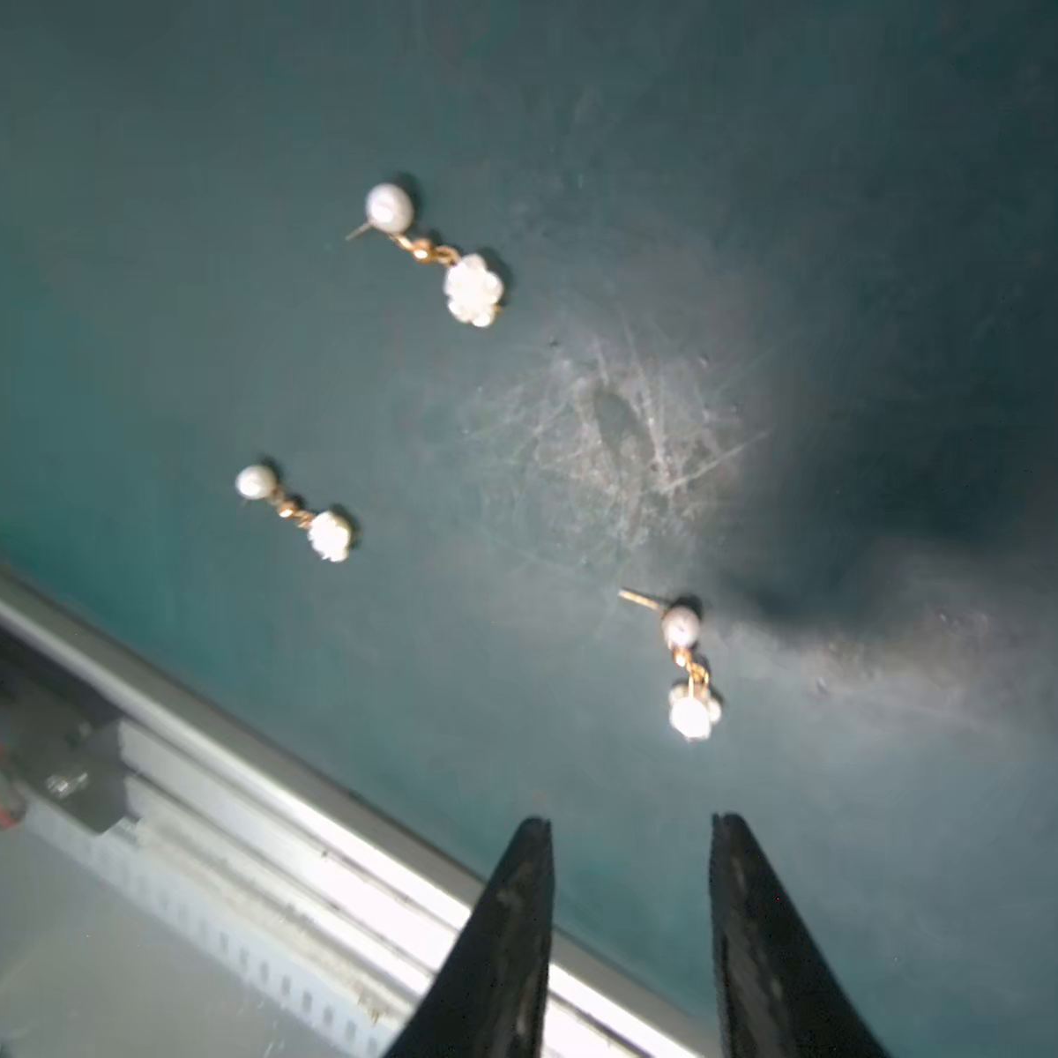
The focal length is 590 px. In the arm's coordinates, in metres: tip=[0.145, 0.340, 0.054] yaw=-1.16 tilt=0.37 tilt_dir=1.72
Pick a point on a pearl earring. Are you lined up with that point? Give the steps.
Pearl earring: at (694, 703)
Going straight down, the gripper lands at: (684, 693)
Offset right in the picture ≈ 0.001 m
Offset up in the picture ≈ -0.002 m
Picture right, in the arm's axes = (cos(yaw), sin(yaw)) = (cos(-1.16), sin(-1.16)) = (0.399, -0.917)
Picture up, in the arm's axes = (-sin(yaw), cos(yaw)) = (0.917, 0.399)
Move = offset right × picture right + offset up × picture up = 0.001 × (0.399, -0.917) + (-0.002) × (0.917, 0.399) = (-0.001, -0.002) m
Target = tip + move = (0.145, 0.340) + (-0.001, -0.002) = (0.144, 0.338) m
Length of the move = √((-0.001)² + (-0.002)²) = 0.002 m
Lined up (within 0.02 m)? 0.002 < 0.02, so yes
